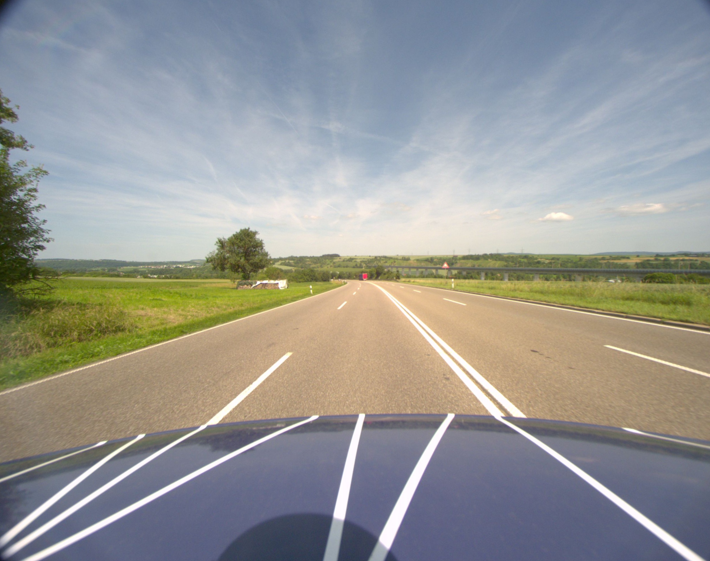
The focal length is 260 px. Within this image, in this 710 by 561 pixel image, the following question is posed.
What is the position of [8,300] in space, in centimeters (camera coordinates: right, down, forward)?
(-875, 50, 692)

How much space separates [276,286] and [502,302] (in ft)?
127

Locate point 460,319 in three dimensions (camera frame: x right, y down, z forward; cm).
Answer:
(392, 145, 967)

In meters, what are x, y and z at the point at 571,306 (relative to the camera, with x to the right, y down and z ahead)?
(9.00, 1.10, 10.73)

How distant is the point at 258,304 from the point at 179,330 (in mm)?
9176

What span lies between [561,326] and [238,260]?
157 feet

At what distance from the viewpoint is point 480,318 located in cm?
976

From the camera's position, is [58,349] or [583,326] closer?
[58,349]

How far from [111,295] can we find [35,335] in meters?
12.1

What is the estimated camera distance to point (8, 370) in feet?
18.2

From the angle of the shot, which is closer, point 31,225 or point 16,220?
point 16,220

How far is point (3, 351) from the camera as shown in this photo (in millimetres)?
6038

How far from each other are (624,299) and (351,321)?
1098cm

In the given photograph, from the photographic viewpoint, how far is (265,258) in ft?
169

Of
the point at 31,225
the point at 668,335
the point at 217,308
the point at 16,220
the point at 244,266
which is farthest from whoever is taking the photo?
the point at 244,266

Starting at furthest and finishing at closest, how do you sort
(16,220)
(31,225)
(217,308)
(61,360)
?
1. (217,308)
2. (31,225)
3. (16,220)
4. (61,360)

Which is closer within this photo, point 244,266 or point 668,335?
point 668,335

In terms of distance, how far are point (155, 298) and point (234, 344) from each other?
15.9 metres

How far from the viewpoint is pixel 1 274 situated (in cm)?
670

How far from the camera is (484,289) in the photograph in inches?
932

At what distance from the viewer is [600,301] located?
1121 centimetres

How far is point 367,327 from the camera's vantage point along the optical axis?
8964 millimetres

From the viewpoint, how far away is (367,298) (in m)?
20.4
